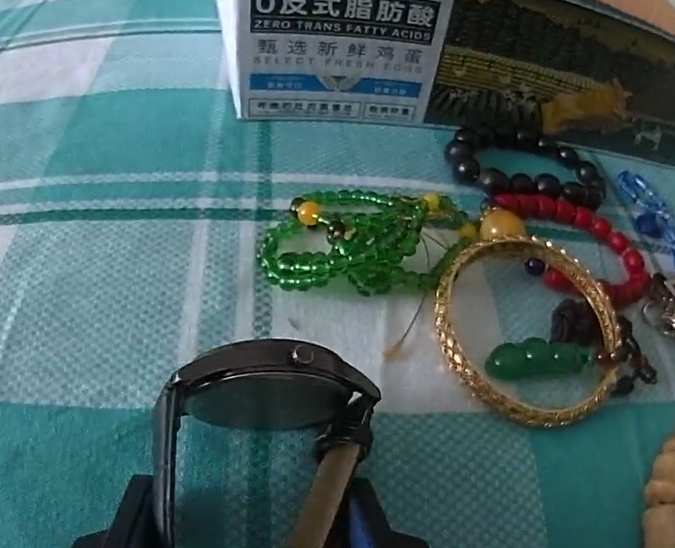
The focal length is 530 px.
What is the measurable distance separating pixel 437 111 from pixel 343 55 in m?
0.05

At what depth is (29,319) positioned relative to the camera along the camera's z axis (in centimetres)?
14.4

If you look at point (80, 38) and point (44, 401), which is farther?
point (80, 38)

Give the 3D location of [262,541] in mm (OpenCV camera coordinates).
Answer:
(-16, 63, 113)

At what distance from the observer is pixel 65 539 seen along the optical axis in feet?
0.34

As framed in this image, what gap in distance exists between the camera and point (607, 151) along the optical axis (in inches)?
10.61

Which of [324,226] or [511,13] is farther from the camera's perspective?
[511,13]

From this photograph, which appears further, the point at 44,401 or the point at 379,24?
the point at 379,24

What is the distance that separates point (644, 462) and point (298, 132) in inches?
7.37

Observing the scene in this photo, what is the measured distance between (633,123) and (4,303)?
0.31 meters

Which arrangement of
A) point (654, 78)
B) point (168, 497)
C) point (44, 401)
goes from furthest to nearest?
point (654, 78)
point (44, 401)
point (168, 497)

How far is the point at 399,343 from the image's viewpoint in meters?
0.16

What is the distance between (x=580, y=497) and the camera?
0.437 feet

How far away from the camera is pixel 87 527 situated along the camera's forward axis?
0.348 ft

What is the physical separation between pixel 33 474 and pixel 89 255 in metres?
0.08

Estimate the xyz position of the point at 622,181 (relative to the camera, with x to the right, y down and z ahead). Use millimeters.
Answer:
(152, -53, 250)

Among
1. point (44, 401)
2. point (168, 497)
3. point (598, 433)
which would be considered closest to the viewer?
point (168, 497)

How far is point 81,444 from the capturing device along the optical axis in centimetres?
12.0

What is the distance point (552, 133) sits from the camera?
0.26 m

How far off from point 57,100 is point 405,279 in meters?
0.19

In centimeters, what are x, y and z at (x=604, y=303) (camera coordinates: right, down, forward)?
(9.3, 0.7, 16.7)

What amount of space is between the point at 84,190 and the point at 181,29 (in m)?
0.17

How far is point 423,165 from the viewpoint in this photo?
22.5 centimetres
